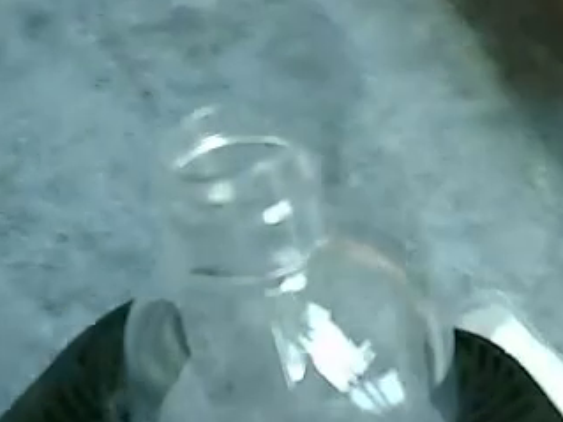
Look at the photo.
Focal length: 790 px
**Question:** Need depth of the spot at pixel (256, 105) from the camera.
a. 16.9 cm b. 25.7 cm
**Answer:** a.

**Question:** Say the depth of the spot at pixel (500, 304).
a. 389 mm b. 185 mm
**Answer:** b.

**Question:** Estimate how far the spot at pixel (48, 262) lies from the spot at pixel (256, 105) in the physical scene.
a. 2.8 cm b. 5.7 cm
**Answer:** b.

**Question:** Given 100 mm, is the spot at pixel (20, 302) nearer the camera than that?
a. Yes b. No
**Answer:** b.

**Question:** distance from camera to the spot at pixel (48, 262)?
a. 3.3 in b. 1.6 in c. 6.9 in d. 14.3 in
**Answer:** c.

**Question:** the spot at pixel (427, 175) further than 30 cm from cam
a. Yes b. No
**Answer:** b.

